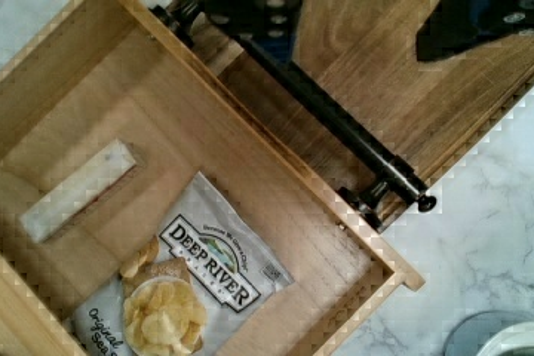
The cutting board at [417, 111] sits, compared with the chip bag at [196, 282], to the right in the photo.
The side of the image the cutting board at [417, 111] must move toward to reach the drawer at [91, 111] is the left.
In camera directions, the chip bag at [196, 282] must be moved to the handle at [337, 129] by 4.7 inches to the right, 5.2 inches up and 0.7 inches back.
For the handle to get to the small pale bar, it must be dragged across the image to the left.
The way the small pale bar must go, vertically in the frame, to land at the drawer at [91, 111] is up.
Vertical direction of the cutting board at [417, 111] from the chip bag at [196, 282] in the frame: up
